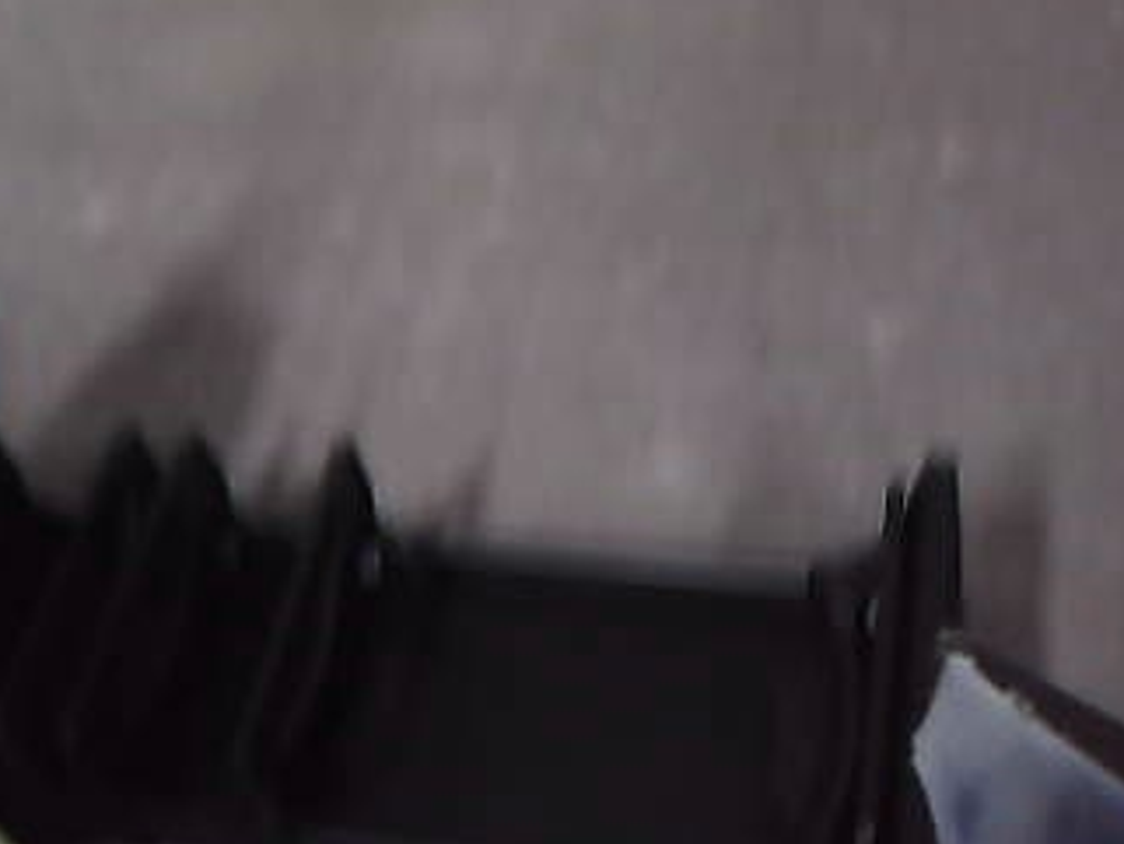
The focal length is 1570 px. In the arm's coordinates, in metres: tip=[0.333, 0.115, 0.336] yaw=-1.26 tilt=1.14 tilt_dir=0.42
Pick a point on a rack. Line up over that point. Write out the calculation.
Rack: at (586, 744)
Going straight down, the gripper lands: below the image
Offset right in the image ~ -0.014 m
Offset up in the image ~ 0.167 m
Image right, in the arm's axes = (cos(yaw), sin(yaw)) = (cos(-1.26), sin(-1.26)) = (0.306, -0.952)
Image up, in the arm's axes = (-sin(yaw), cos(yaw)) = (0.952, 0.306)
Move = offset right * image right + offset up * image up = -0.014 * (0.306, -0.952) + 0.167 * (0.952, 0.306) = (0.155, 0.064) m
New position = tip + move = (0.333, 0.115) + (0.155, 0.064) = (0.488, 0.179) m
Distance to move = sqrt(0.155**2 + 0.064**2) = 0.168 m
Lined up to begin with (within 0.02 m)? 0.168 >= 0.02, so no
